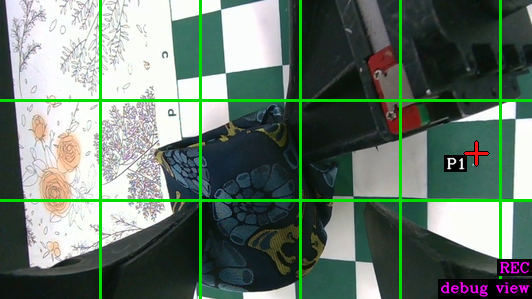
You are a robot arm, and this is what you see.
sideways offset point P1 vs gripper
right by 0.090 metres
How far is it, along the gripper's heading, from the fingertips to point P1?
around 0.015 metres
